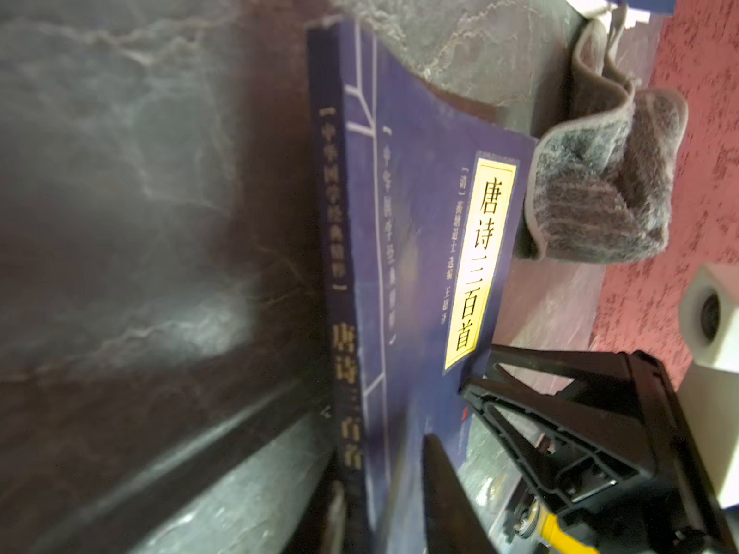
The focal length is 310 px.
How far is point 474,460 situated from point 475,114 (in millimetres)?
234

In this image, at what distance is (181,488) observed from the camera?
0.272ft

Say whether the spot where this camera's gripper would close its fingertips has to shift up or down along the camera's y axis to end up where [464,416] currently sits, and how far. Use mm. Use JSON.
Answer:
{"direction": "down", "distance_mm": 23}

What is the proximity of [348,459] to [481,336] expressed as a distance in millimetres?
108

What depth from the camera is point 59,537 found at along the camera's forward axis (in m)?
0.068

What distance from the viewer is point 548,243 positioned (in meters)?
0.218

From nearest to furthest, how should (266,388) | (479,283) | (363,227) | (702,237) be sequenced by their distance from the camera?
(363,227)
(266,388)
(479,283)
(702,237)

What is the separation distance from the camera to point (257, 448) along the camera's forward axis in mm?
96

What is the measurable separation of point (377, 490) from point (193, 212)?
79 mm

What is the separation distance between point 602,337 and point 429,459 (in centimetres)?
70.1

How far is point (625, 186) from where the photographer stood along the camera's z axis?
0.203 meters

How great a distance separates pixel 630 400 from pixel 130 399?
21.0cm

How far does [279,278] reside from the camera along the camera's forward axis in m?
0.088

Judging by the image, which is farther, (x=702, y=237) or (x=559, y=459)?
(x=702, y=237)

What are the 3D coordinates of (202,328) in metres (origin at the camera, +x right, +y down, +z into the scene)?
(-0.040, 0.012, 0.077)

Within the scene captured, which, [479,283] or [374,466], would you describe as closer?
[374,466]

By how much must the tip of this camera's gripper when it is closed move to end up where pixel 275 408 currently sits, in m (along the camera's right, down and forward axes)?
(-0.035, -0.012, 0.002)

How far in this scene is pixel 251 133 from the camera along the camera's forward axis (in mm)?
74

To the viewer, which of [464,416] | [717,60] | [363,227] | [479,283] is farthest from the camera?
[717,60]

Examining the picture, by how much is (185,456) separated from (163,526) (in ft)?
0.057

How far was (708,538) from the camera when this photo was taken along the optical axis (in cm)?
11.3

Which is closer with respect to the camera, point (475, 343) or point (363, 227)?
point (363, 227)

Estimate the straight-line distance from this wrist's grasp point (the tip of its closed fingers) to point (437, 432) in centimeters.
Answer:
5.5

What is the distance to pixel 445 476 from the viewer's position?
0.075 meters

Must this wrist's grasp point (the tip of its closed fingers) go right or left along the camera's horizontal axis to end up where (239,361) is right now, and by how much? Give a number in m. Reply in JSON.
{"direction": "left", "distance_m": 0.041}

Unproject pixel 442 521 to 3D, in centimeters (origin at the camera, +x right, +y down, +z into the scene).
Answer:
(1.5, 4.8, 6.4)

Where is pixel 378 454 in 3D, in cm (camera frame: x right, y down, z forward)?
(0.3, 4.4, 8.3)
